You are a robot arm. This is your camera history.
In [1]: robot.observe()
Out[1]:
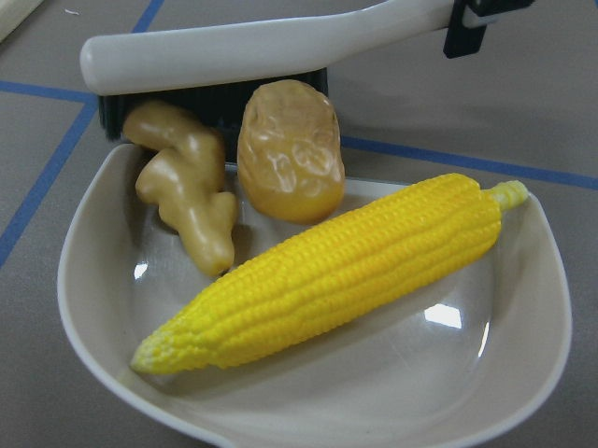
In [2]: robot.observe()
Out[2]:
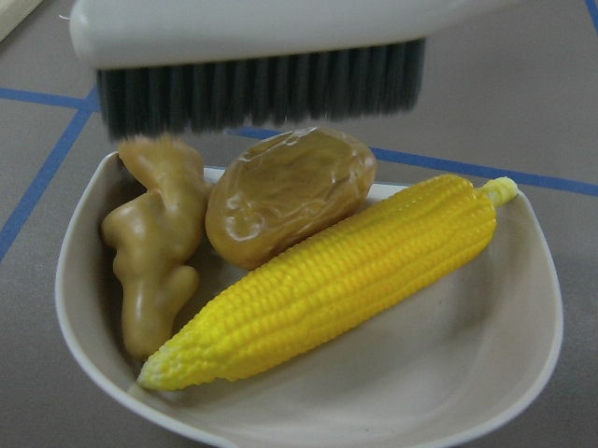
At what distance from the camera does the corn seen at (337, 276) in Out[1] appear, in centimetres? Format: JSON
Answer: {"value_cm": 18.7}
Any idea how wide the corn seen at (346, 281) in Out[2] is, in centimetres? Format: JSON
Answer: {"value_cm": 4.3}
